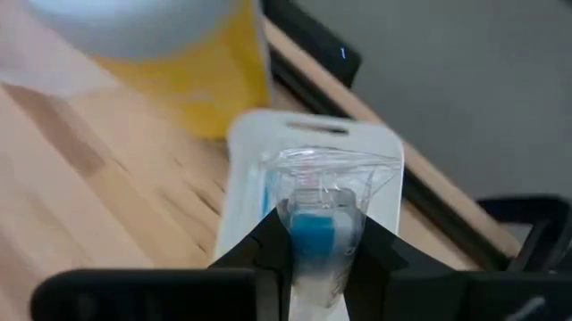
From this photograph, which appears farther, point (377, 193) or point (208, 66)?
point (377, 193)

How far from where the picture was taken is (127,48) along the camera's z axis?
5.05 inches

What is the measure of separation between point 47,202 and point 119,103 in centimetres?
12.9

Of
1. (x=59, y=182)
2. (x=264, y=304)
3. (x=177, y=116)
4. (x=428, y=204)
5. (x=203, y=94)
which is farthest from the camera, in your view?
(x=59, y=182)

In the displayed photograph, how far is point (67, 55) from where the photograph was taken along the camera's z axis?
0.336m

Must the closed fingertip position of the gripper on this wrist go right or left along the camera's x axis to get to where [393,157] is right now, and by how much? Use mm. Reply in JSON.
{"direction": "right", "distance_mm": 72}

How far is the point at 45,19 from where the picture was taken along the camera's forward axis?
120mm

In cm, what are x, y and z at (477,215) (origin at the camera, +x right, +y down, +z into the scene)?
(18.2, 5.1, 27.7)

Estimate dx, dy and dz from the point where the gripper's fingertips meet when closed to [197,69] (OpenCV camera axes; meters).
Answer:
(-0.058, -0.069, 0.046)

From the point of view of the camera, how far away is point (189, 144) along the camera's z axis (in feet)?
1.027

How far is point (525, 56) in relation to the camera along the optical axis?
1.066 m

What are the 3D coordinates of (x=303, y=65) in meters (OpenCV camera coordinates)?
(0.017, -0.102, 0.305)

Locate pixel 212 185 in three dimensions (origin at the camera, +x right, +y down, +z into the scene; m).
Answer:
(-0.079, 0.024, 0.304)

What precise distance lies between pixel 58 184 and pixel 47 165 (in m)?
0.025

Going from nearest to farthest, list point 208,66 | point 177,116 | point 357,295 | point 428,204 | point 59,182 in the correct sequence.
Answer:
1. point 357,295
2. point 208,66
3. point 177,116
4. point 428,204
5. point 59,182

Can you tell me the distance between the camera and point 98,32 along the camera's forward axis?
0.119 meters

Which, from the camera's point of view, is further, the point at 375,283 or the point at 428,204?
the point at 428,204

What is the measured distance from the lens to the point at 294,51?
1.014 feet

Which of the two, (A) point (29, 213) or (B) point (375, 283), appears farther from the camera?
(A) point (29, 213)

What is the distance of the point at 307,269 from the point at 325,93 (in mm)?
242

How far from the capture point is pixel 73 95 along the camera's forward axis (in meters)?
0.328

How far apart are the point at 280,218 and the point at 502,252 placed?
0.907 ft

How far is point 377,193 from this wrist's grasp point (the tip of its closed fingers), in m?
0.130

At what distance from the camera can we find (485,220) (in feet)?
0.905

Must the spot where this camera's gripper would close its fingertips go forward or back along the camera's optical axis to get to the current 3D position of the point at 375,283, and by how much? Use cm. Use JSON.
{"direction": "back", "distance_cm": 4.4}

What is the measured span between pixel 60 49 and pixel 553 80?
1419mm

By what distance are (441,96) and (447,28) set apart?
269 millimetres
